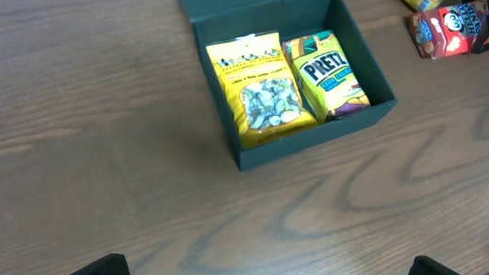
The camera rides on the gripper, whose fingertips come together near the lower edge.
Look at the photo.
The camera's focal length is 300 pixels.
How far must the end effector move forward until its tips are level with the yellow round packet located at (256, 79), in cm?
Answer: Roughly 34.2 centimeters ahead of the tips.
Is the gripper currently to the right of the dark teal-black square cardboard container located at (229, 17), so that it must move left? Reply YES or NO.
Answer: YES
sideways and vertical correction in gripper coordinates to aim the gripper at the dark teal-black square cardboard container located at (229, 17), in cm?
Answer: Go 4.7 centimeters to the left and 7.1 centimeters up.
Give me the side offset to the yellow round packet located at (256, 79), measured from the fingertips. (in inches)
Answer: Just about 0.5 inches to the left.
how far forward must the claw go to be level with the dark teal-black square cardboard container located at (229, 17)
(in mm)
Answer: Roughly 357 millimeters.
